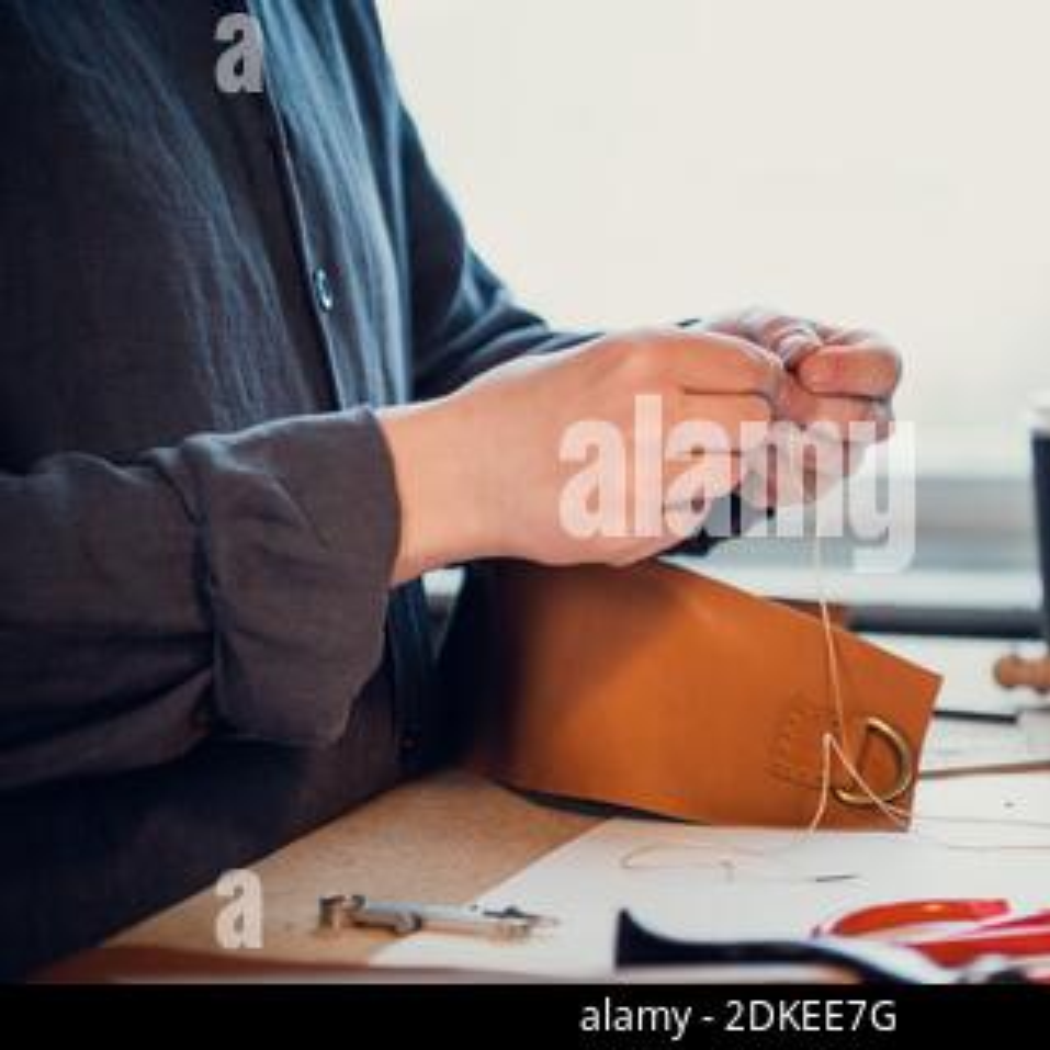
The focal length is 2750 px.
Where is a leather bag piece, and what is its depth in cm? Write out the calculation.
Position in the image: (676, 696)
Edge pixels: (452, 650), (919, 748)
Span in pixels = √((919 - 452)² + (748 - 650)²) = 477 px
True span ≈ 21.7 cm
Depth = focal length · true span / span in pixels = 2750 · 21.7 / 477 = 125.1 cm
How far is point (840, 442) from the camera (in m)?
1.328
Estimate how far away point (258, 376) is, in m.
1.209
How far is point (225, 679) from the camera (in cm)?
109.6
